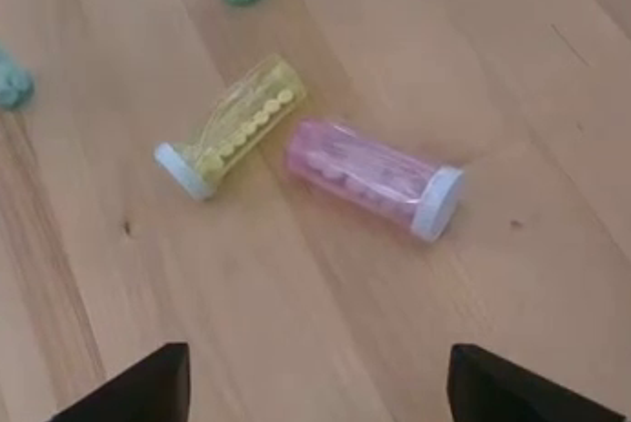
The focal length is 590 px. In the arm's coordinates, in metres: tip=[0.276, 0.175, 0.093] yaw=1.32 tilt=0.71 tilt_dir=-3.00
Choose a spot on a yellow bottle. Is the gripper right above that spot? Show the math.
Yellow bottle: pixel (261, 99)
Going straight down, the gripper lands at: (400, 401)
Offset right in the picture ≈ -0.049 m
Offset up in the picture ≈ 0.122 m
Picture right, in the arm's axes = (cos(yaw), sin(yaw)) = (cos(1.32), sin(1.32)) = (0.248, 0.969)
Picture up, in the arm's axes = (-sin(yaw), cos(yaw)) = (-0.969, 0.248)
Move = offset right · picture right + offset up · picture up = -0.049 · (0.248, 0.969) + 0.122 · (-0.969, 0.248) = (-0.130, -0.017) m
Target = tip + move = (0.276, 0.175) + (-0.130, -0.017) = (0.146, 0.158) m
Distance to move = √((-0.130)² + (-0.017)²) = 0.131 m
Lined up (within 0.02 m)? 0.131 ≥ 0.02, so no
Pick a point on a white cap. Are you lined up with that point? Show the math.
White cap: pixel (444, 190)
Going straight down, the gripper lands at: (400, 401)
Offset right in the picture ≈ 0.020 m
Offset up in the picture ≈ 0.067 m
Picture right, in the arm's axes = (cos(yaw), sin(yaw)) = (cos(1.32), sin(1.32)) = (0.248, 0.969)
Picture up, in the arm's axes = (-sin(yaw), cos(yaw)) = (-0.969, 0.248)
Move = offset right · picture right + offset up · picture up = 0.020 · (0.248, 0.969) + 0.067 · (-0.969, 0.248) = (-0.060, 0.036) m
Target = tip + move = (0.276, 0.175) + (-0.060, 0.036) = (0.216, 0.211) m
Distance to move = √((-0.060)² + 0.036²) = 0.070 m
Lined up (within 0.02 m)? 0.070 ≥ 0.02, so no
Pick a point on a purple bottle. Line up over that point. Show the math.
Purple bottle: pixel (407, 189)
Going straight down, the gripper lands at: (400, 401)
Offset right in the picture ≈ 0.009 m
Offset up in the picture ≈ 0.070 m
Picture right, in the arm's axes = (cos(yaw), sin(yaw)) = (cos(1.32), sin(1.32)) = (0.248, 0.969)
Picture up, in the arm's axes = (-sin(yaw), cos(yaw)) = (-0.969, 0.248)
Move = offset right · picture right + offset up · picture up = 0.009 · (0.248, 0.969) + 0.070 · (-0.969, 0.248) = (-0.066, 0.026) m
Target = tip + move = (0.276, 0.175) + (-0.066, 0.026) = (0.210, 0.201) m
Distance to move = √((-0.066)² + 0.026²) = 0.071 m
Lined up already (within 0.02 m)? 0.071 ≥ 0.02, so no
